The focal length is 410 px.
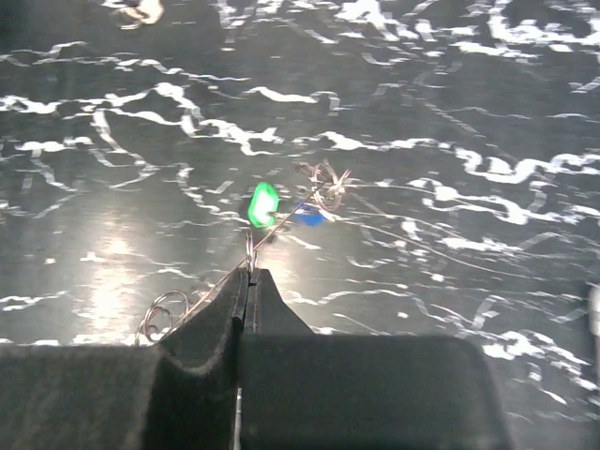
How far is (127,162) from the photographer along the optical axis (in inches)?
13.47

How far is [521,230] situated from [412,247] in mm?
114

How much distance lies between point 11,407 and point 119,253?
33.8 centimetres

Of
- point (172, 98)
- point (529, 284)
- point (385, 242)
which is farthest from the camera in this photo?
point (529, 284)

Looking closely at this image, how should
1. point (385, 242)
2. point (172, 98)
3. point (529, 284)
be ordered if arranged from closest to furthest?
point (172, 98) < point (385, 242) < point (529, 284)

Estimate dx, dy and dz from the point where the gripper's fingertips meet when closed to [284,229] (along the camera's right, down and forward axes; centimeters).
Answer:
(0.4, -1.5, 21.8)

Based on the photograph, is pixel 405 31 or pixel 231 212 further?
pixel 405 31

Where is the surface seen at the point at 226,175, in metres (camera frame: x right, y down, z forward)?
(-0.066, -0.044, 0.358)

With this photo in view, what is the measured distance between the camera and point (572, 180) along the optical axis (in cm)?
42.2

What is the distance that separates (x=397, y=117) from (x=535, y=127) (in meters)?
0.144

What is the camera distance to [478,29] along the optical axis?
40.7 cm

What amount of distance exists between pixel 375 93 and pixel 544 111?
0.175m

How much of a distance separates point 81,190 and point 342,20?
0.924 ft

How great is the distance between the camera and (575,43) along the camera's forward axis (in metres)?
0.426

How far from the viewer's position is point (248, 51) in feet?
1.196

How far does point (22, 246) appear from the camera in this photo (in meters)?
0.324

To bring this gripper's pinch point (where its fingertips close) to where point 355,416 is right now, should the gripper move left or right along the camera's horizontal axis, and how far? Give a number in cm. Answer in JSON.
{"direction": "right", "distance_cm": 2.3}

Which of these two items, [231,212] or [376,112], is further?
[376,112]

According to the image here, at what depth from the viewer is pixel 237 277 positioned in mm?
128

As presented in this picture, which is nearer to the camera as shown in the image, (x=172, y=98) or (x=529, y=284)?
(x=172, y=98)

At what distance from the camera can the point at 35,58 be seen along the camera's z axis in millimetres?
330

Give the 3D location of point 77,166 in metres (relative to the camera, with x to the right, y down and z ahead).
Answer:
(-0.191, -0.050, 0.334)

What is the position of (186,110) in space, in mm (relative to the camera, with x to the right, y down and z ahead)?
(-101, -101, 353)

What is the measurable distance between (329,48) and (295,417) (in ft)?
1.285

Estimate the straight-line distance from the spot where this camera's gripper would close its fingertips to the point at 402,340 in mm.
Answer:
117

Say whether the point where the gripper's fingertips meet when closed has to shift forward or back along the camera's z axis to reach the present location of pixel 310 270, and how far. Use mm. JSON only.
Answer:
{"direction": "forward", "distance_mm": 222}

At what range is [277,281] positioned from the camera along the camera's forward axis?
0.364 meters
